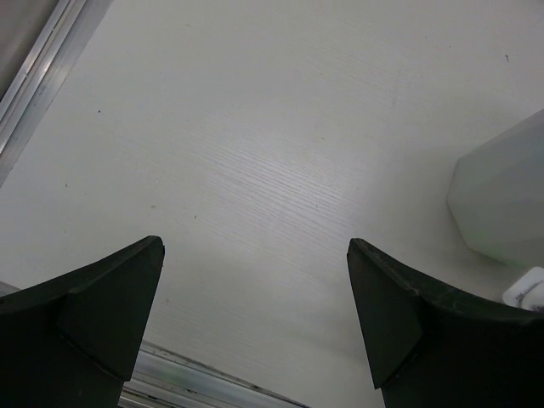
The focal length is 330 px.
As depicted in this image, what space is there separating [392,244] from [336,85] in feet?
0.686

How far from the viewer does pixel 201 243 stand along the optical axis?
373mm

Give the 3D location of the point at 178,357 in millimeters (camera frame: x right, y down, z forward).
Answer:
(-93, 162, 357)

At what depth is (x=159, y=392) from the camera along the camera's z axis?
0.351m

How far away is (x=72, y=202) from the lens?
14.27 inches

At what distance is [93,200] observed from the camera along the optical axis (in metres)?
0.366

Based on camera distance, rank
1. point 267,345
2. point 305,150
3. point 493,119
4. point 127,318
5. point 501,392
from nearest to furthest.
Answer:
point 501,392 → point 127,318 → point 267,345 → point 305,150 → point 493,119

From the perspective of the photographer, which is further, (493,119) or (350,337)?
(493,119)

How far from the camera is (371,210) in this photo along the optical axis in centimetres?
40.3

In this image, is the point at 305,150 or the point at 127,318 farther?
the point at 305,150

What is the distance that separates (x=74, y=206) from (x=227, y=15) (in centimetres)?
29.3

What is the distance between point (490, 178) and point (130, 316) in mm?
373

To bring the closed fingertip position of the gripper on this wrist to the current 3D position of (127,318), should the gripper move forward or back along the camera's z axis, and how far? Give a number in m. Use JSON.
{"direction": "back", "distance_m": 0.035}

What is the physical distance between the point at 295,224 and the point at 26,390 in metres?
0.331

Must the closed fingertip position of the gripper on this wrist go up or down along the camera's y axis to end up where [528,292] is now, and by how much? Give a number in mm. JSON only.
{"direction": "down", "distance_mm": 41}

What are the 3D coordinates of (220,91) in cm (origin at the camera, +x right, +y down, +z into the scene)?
(-5.4, -13.9, 40.0)

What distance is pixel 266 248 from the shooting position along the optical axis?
1.250 ft

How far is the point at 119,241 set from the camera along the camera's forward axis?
363mm

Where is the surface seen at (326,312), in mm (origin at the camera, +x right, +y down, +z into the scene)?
(70, 120, 379)

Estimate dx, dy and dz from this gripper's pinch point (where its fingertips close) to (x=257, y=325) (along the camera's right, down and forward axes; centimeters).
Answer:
(-0.4, 11.3, 21.8)

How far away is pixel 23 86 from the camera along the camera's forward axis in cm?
39.0

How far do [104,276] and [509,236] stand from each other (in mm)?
375

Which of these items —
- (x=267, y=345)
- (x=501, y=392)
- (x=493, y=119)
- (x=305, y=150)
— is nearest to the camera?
(x=501, y=392)

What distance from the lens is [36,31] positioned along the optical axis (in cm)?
40.0

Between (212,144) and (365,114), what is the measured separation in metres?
0.196

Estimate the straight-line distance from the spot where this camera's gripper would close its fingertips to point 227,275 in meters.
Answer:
0.233

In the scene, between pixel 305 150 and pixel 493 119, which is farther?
pixel 493 119
